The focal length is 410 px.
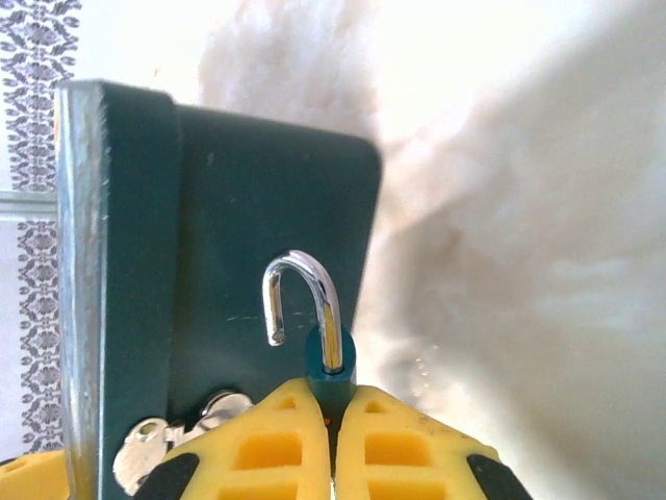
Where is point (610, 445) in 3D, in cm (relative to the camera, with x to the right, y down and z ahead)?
(5.2, 3.6, 7.6)

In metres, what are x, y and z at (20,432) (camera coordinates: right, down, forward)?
(-0.486, 0.277, 0.630)

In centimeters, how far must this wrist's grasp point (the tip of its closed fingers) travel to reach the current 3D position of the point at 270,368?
3.3

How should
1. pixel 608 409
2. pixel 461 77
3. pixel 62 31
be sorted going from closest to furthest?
pixel 608 409, pixel 461 77, pixel 62 31

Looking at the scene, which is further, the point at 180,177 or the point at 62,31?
the point at 62,31

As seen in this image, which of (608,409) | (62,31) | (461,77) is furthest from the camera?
(62,31)

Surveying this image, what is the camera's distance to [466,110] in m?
0.099

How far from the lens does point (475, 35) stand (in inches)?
3.78

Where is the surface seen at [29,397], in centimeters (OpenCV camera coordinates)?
(-48.8, 22.9, 65.0)

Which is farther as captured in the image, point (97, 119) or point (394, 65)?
point (394, 65)

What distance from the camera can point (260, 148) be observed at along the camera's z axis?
9.9cm

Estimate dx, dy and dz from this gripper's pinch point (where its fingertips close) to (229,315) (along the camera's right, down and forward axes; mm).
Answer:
(-27, -20, 12)

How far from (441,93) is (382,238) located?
4.3cm

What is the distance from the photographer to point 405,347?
11.8cm

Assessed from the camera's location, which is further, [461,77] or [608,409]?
[461,77]

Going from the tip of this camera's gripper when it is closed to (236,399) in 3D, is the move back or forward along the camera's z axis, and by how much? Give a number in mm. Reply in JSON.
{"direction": "forward", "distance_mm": 20}

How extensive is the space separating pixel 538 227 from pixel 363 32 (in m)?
0.083

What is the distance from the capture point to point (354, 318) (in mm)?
134

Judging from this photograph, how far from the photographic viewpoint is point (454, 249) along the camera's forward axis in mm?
103

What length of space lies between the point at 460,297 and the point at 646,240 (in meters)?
0.041

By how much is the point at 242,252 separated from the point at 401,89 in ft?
0.209

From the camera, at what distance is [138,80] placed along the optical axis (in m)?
0.373

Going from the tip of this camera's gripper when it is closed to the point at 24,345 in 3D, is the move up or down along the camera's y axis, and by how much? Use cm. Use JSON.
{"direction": "down", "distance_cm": 11.5}

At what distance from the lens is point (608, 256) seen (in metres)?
0.075

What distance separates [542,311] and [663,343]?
0.068ft

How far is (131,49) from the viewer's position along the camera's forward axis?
15.46 inches

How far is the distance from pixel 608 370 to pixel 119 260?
0.099m
